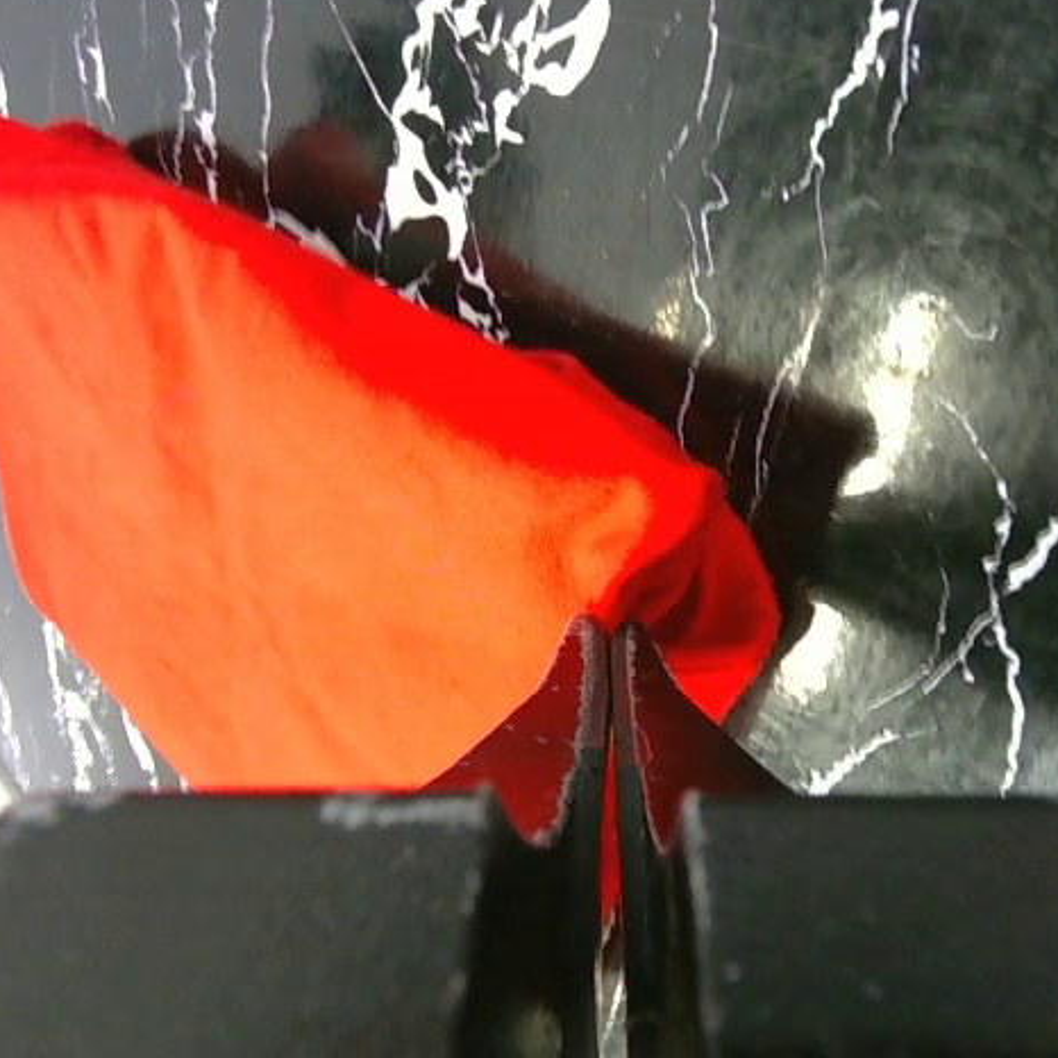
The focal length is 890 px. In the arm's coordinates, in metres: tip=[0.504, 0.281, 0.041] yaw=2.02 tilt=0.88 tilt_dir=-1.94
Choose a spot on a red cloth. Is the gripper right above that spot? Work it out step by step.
Red cloth: pixel (321, 523)
Going straight down, the gripper lands at: (707, 592)
Offset right in the picture ≈ -0.084 m
Offset up in the picture ≈ 0.006 m
Picture right, in the arm's axes = (cos(yaw), sin(yaw)) = (cos(2.02), sin(2.02)) = (-0.434, 0.901)
Picture up, in the arm's axes = (-sin(yaw), cos(yaw)) = (-0.901, -0.434)
Move = offset right · picture right + offset up · picture up = -0.084 · (-0.434, 0.901) + 0.006 · (-0.901, -0.434) = (0.031, -0.078) m
New position = tip + move = (0.504, 0.281) + (0.031, -0.078) = (0.535, 0.203) m
Length of the move = √(0.031² + (-0.078)²) = 0.084 m
Lined up (within 0.02 m)? 0.084 ≥ 0.02, so no
